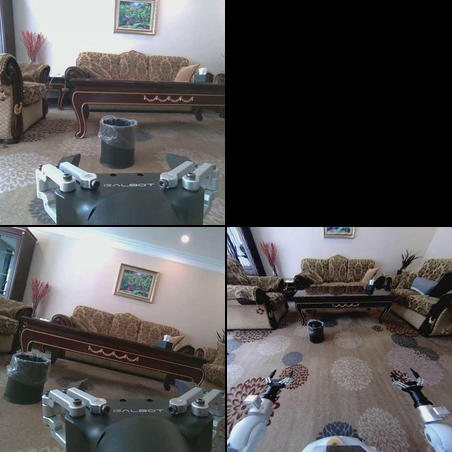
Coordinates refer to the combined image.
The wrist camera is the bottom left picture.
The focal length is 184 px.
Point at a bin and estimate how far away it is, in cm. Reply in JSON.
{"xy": [25, 377], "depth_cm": 107.8}
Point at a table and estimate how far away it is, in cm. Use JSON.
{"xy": [106, 346], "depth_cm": 163.1}
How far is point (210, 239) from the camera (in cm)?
315.1
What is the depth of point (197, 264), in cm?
376.5
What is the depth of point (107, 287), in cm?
376.3
